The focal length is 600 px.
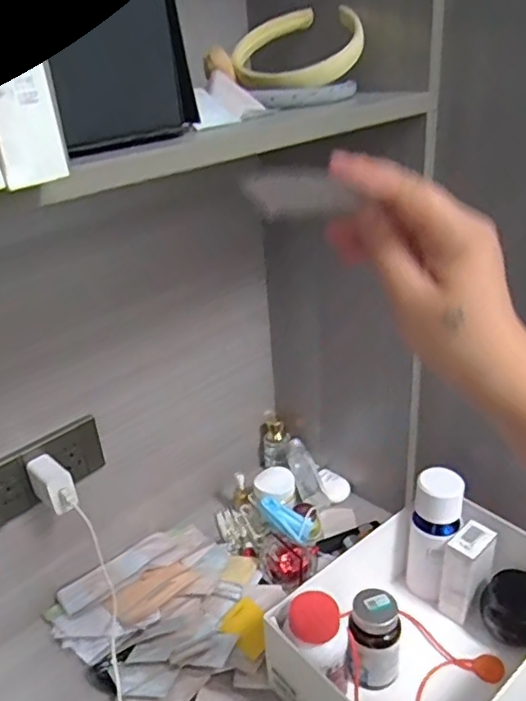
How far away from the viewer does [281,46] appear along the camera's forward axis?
67.6 centimetres

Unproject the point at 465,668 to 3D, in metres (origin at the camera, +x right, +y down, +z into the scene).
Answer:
(0.219, 0.345, 0.646)

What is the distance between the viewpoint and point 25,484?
26.50 inches

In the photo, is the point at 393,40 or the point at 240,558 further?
the point at 240,558

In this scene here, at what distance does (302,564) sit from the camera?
0.74 m

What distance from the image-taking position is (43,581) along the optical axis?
749 mm

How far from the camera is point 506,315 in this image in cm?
31.1

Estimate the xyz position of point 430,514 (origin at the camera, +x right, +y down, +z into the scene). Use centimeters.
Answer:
(19.0, 18.6, 68.1)

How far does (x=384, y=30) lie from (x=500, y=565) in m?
0.61

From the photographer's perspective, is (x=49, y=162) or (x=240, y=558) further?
(x=240, y=558)

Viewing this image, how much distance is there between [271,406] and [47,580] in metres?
0.40

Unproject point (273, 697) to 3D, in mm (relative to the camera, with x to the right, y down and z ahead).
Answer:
(11, 368, 632)

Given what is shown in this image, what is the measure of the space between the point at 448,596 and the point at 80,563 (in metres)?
0.46

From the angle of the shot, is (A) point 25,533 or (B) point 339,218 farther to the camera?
(A) point 25,533

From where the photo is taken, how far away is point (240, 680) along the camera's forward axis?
649 millimetres

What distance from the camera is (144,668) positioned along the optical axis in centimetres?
64.8

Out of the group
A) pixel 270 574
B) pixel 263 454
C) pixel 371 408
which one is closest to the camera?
pixel 270 574

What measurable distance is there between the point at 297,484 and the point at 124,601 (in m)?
0.29

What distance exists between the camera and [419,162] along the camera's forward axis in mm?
637

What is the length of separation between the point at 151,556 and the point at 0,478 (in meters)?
0.24

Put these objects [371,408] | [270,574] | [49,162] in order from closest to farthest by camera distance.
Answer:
1. [49,162]
2. [270,574]
3. [371,408]

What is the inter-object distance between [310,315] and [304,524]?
286 mm

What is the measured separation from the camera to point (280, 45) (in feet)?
2.22
